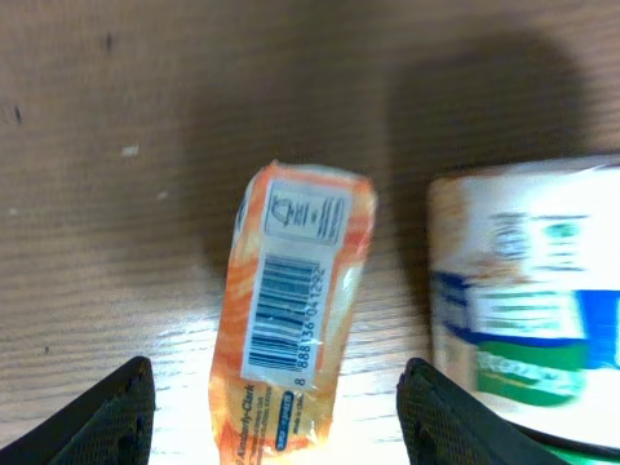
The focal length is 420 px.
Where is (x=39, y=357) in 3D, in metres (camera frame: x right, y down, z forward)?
(-0.093, 0.043, 0.135)

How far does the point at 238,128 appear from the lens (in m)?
0.135

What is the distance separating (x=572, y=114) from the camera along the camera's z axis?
147 mm

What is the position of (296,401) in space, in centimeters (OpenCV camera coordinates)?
(-0.3, 3.6, 9.0)

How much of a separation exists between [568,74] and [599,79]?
0.42 inches

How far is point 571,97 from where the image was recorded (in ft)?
0.481

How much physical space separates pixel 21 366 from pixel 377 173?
13.8 centimetres

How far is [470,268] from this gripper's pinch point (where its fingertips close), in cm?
5.4

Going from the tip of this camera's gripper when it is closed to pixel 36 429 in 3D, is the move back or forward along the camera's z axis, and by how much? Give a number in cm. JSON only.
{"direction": "back", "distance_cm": 3.5}

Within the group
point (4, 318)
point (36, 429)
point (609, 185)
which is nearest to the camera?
point (36, 429)

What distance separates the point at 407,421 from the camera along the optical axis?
9.2cm

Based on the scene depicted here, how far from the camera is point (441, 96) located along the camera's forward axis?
0.465 ft

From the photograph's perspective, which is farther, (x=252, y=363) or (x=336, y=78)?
(x=336, y=78)

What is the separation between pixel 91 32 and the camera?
12.7 centimetres

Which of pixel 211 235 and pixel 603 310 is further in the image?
pixel 211 235

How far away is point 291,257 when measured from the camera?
88 mm

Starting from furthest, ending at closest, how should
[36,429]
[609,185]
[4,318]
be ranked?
[4,318] → [609,185] → [36,429]

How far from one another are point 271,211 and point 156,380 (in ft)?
0.291

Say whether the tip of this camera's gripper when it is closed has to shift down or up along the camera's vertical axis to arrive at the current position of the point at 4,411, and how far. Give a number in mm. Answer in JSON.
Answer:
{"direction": "down", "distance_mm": 28}

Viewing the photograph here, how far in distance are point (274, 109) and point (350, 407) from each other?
0.106 meters

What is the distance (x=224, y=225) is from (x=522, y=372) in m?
0.092

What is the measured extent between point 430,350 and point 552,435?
5.5cm

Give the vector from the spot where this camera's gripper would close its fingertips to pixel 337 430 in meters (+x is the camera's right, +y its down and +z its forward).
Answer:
(0.019, 0.036, 0.054)

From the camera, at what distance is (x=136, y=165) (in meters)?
0.133

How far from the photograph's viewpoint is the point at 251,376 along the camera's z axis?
89mm

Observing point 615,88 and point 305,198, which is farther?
point 615,88

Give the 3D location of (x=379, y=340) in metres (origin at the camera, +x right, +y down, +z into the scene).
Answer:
(0.023, 0.037, 0.147)
